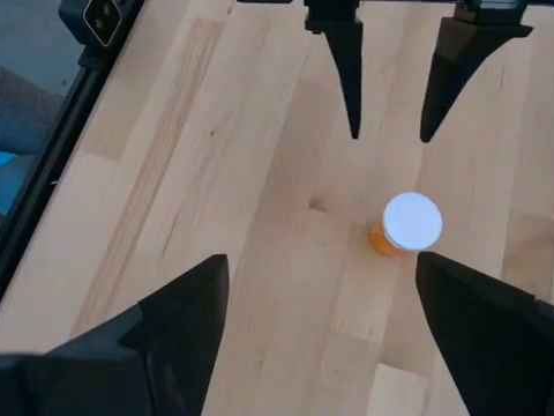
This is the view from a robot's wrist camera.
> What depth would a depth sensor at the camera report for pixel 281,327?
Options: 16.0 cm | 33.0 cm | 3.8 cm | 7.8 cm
33.0 cm
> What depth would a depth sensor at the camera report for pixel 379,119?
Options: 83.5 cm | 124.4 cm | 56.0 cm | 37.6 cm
37.6 cm
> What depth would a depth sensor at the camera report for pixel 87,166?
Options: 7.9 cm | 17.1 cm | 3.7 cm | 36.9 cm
36.9 cm
